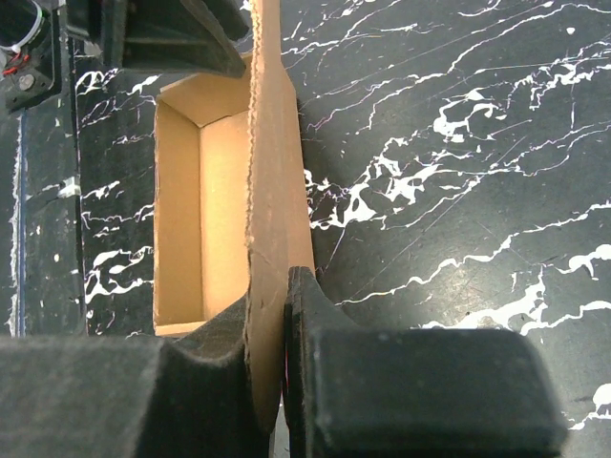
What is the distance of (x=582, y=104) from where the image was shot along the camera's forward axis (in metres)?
0.23

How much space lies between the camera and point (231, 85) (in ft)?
0.91

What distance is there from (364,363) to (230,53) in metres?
0.24

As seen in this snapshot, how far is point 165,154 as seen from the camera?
271mm

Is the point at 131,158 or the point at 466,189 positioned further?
the point at 131,158

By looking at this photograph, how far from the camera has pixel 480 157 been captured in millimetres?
246

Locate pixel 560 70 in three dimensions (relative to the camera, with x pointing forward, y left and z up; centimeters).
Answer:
(24.5, -16.8, 10.7)

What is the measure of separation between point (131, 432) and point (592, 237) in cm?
25.8

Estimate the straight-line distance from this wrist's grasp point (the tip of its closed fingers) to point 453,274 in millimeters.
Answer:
130

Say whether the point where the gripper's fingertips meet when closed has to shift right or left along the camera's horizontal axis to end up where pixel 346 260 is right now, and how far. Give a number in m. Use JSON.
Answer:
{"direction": "right", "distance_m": 0.035}

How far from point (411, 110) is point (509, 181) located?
83 millimetres

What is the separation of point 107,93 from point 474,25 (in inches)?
13.30

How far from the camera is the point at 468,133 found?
25.2 centimetres

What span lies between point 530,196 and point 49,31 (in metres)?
0.52

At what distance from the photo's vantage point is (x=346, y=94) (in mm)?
289

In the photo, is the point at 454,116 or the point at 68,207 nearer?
the point at 454,116

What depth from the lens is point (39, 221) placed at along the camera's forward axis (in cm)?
35.9

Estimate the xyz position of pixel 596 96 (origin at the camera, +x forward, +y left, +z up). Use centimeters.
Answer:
(23.4, -18.3, 8.5)

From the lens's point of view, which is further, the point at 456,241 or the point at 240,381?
the point at 456,241

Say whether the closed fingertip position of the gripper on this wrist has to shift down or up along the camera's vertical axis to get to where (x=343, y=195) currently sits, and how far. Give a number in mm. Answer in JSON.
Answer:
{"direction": "up", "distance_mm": 43}

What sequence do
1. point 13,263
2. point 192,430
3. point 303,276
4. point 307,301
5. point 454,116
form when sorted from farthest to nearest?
point 13,263 > point 454,116 > point 303,276 > point 307,301 > point 192,430

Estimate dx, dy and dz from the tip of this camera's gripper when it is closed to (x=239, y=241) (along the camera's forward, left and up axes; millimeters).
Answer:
(125, 41, 10)

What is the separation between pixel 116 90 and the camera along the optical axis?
37.0 cm

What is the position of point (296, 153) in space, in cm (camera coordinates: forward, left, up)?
(27.4, 0.7, 5.8)

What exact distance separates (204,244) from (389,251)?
0.14 m

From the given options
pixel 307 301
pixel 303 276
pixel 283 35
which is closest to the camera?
pixel 307 301

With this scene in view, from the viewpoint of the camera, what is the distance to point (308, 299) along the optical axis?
0.343 feet
